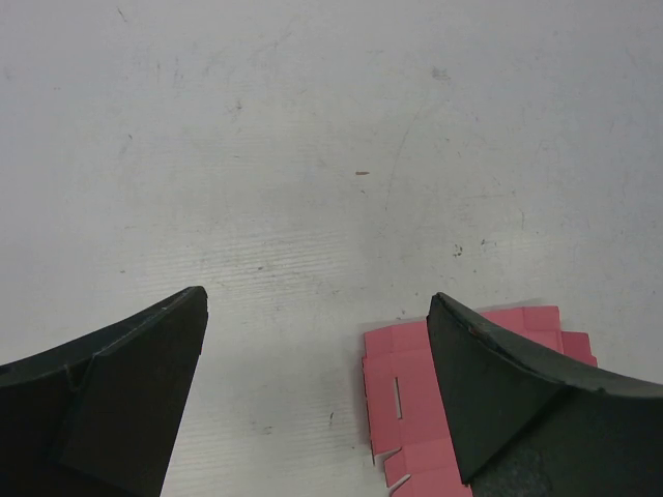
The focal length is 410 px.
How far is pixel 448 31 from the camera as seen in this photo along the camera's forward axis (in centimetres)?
39.9

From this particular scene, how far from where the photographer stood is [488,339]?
0.318 feet

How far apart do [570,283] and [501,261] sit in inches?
2.74

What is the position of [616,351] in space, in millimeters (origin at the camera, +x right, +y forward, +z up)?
(265, 371, -91)

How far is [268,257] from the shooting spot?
345mm

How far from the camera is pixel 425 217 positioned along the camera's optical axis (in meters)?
0.367

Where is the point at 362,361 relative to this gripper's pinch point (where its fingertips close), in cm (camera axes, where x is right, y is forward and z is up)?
(3.2, 18.6, -7.2)

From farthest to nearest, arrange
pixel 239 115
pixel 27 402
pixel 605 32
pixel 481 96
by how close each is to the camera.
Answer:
pixel 605 32
pixel 481 96
pixel 239 115
pixel 27 402

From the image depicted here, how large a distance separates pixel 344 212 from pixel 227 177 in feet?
0.347

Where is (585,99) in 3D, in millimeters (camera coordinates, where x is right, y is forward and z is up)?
(260, 408, 155)

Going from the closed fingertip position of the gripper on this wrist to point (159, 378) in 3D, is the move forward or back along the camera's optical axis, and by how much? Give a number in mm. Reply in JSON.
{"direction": "back", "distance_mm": 39}

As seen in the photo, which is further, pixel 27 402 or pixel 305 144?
pixel 305 144

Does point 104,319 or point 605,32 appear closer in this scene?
point 104,319

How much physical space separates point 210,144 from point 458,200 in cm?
22.7

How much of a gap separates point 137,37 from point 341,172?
21.8cm

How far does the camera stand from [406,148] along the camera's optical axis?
375 mm

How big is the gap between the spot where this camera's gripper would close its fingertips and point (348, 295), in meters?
0.201

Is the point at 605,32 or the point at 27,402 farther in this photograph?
the point at 605,32

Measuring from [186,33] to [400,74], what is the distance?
0.200 metres

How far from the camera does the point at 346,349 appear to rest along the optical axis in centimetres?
34.1

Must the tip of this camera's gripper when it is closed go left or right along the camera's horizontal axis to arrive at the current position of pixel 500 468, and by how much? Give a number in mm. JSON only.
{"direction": "right", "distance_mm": 41}

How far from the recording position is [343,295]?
348 millimetres

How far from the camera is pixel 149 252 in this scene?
0.334 m

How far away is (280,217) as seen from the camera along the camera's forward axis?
1.152 feet

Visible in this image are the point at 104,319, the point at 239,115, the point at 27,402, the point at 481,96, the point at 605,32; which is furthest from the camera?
the point at 605,32

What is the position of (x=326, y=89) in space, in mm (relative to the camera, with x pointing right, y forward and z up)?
(-2, 374, 151)

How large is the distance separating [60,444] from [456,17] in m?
0.462
